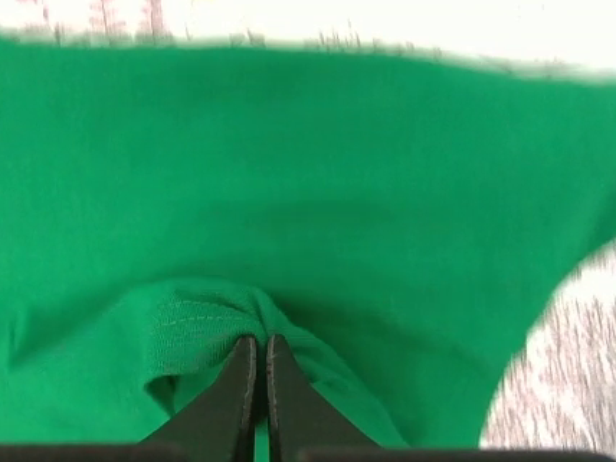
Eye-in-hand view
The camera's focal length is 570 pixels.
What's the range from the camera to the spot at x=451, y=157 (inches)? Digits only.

7.3

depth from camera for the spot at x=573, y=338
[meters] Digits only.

0.202

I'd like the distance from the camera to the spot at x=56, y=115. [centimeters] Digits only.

19.8

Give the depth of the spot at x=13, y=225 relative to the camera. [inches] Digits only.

8.3

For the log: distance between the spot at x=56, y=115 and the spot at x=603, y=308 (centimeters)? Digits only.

20.2

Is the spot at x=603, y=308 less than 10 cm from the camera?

no

